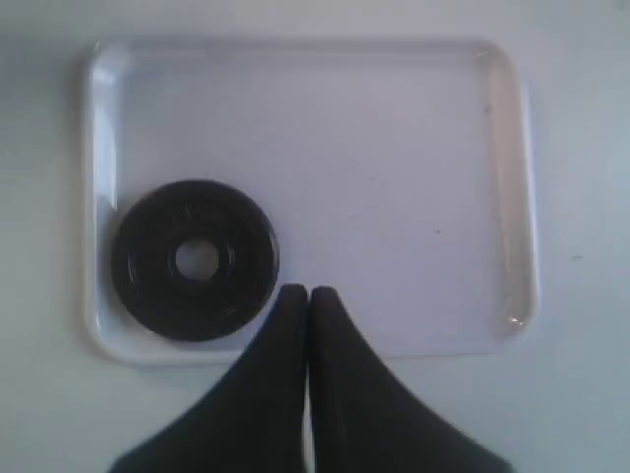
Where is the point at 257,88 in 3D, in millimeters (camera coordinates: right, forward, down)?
(-36, 317, -82)

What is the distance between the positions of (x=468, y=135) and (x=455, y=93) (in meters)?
0.03

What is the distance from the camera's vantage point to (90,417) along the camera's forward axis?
0.937 feet

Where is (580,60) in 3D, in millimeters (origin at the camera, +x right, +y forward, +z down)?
(182, 335, -105)

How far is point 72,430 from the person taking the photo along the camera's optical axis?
0.28 meters

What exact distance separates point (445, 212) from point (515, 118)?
3.10 inches

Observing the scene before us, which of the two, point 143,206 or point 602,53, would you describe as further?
point 602,53

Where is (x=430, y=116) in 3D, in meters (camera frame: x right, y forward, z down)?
(0.078, 0.321, -0.064)

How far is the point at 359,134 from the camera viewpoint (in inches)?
12.46

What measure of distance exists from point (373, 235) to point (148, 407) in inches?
6.67

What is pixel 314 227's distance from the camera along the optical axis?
1.004 feet

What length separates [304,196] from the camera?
30.8 cm

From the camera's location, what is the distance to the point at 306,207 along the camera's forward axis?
0.31 meters

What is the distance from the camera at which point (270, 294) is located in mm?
286

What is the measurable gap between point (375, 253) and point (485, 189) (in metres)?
0.08

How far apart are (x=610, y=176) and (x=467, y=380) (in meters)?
0.16

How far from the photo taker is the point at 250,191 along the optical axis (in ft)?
1.01

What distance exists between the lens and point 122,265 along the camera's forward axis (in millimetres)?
283

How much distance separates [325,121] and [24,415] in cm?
25.1
